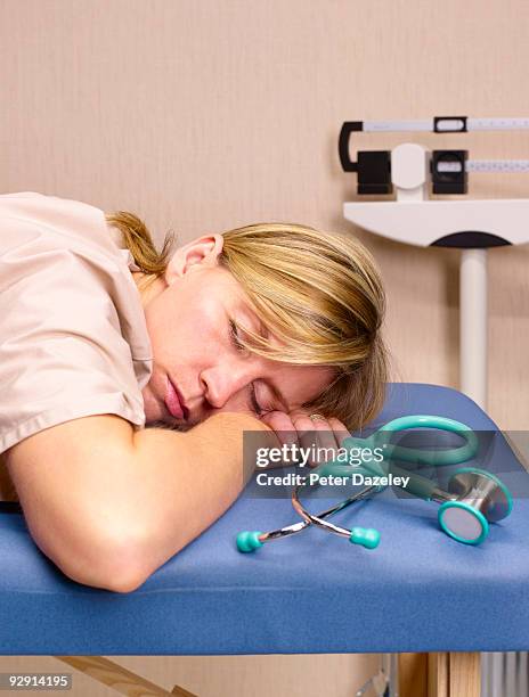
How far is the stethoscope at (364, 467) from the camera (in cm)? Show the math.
Endpoints: (241, 532), (496, 522)
Physical size ≈ 22.7 cm
Size in the image = sqrt((496 - 241)^2 + (532 - 522)^2) = 255 px
Focal length ≈ 950 px
Depth = focal length * physical size / size in the image = 950 * 22.7 / 255 = 84.6 cm
